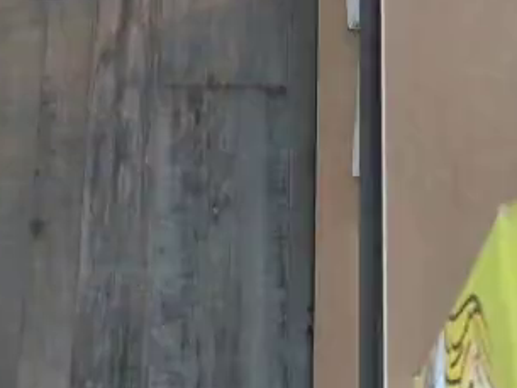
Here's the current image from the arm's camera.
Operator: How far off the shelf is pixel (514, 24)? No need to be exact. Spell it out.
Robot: Zero millimetres.
